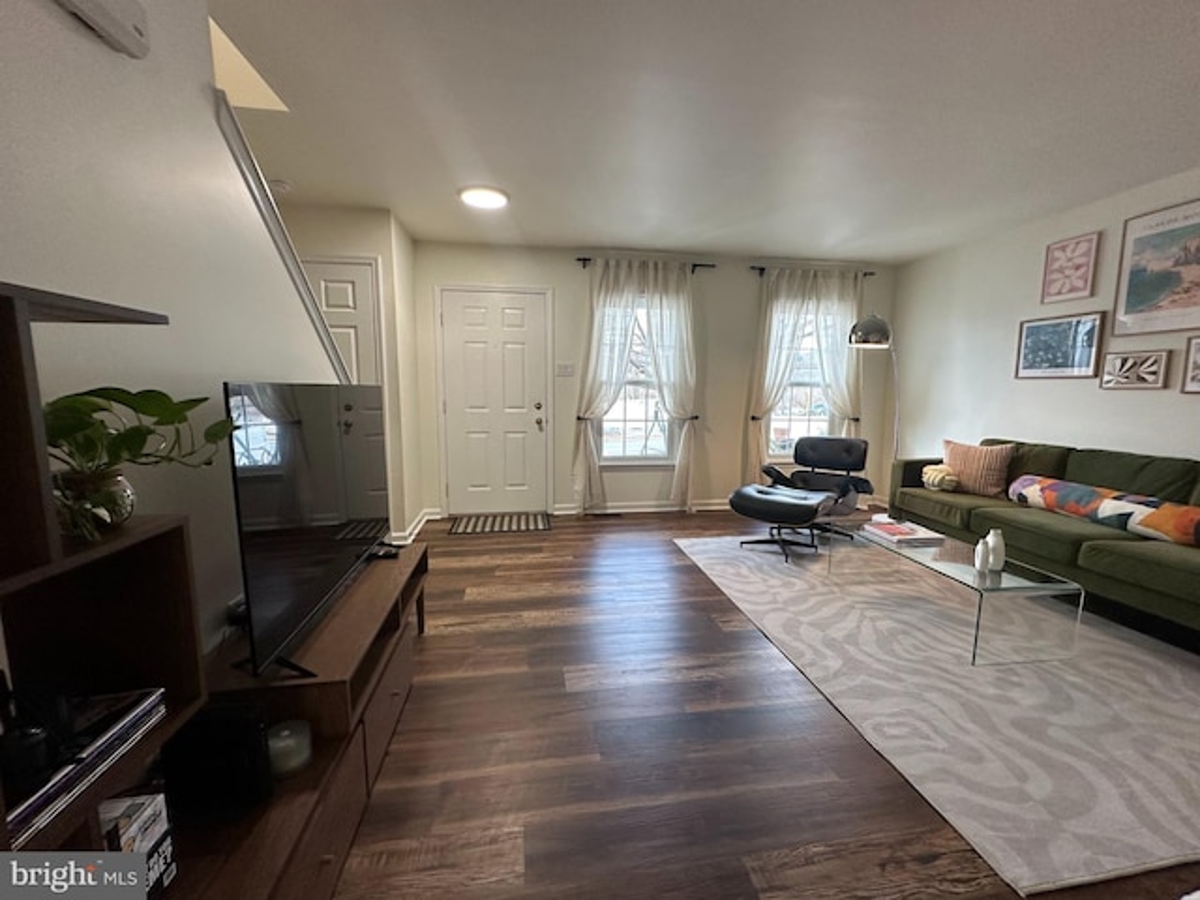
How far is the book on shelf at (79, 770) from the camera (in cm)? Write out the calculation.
Opposite edges: (8, 829), (162, 689)
True size ≈ 30.9 cm
Apparent size = sqrt((162 - 8)^2 + (829 - 689)^2) = 208 px
Focal length ≈ 500 px
Distance from the camera = focal length * true size / apparent size = 500 * 30.9 / 208 = 74.3 cm
